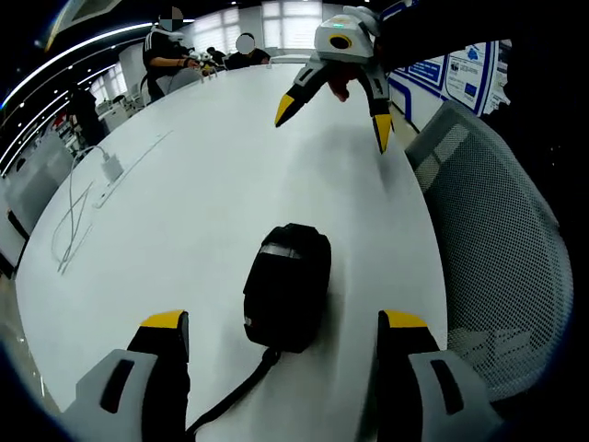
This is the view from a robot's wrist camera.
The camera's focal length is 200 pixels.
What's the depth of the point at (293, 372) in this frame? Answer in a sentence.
Along the camera's viewing axis, the point at (293, 372) is 128mm out.
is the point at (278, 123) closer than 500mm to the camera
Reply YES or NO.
YES
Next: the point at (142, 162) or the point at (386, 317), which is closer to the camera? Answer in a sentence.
Of the point at (142, 162) and the point at (386, 317), nearest the camera position is the point at (386, 317).
